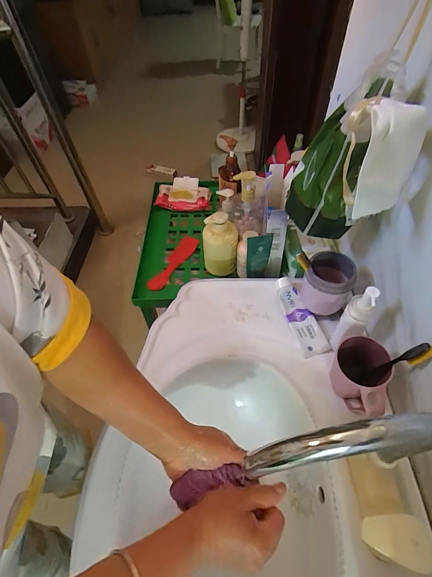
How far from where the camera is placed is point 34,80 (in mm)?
1134

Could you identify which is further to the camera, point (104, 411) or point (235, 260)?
point (235, 260)

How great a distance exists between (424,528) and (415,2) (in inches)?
22.83

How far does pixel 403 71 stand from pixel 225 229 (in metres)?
0.433

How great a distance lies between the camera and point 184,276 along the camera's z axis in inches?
32.85

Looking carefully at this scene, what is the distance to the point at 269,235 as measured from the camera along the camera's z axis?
25.39 inches

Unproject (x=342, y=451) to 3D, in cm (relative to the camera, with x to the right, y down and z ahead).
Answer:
(9.5, 12.1, 23.4)

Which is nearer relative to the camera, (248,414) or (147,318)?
(248,414)

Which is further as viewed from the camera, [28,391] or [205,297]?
[205,297]

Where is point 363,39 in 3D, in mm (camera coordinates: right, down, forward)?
(289, -488, 550)

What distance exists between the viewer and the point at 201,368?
0.588 metres

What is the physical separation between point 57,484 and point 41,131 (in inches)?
100.83

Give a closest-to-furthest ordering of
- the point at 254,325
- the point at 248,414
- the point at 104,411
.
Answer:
the point at 104,411 < the point at 248,414 < the point at 254,325

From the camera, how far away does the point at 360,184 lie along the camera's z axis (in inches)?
14.05

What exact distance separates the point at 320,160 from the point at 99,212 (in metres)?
1.472

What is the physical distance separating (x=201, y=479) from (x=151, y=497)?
130 millimetres

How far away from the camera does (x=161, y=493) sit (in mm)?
468

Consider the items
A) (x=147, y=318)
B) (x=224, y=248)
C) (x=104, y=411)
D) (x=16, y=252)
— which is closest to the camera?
(x=16, y=252)

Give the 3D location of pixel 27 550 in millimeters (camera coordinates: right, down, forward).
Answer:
(-303, 419, 511)

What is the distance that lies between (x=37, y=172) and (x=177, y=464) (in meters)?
1.529

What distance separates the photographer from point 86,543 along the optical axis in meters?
0.421

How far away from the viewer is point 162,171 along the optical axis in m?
2.171

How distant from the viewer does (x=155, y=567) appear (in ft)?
1.021
